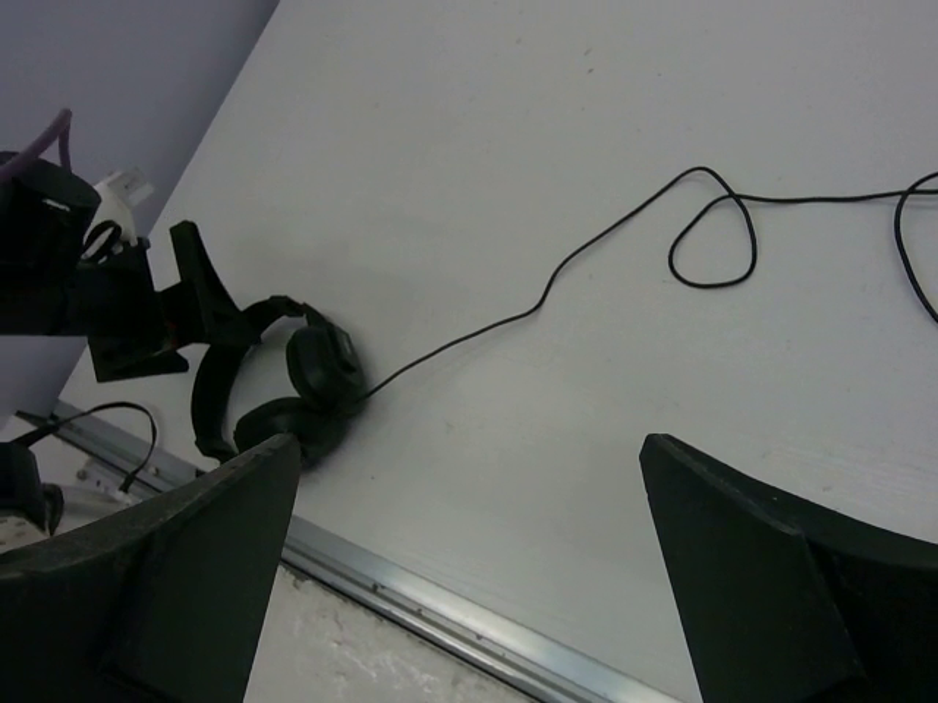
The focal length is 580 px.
Should the TCP slide left or right to align with the headphones located at 324,366? left
Does the ear cup located at 287,416 appear on the left or right relative to the tool tip? left
What's the approach distance from the fingertips to the headphones located at 324,366? [millimetres] Just the number. 224
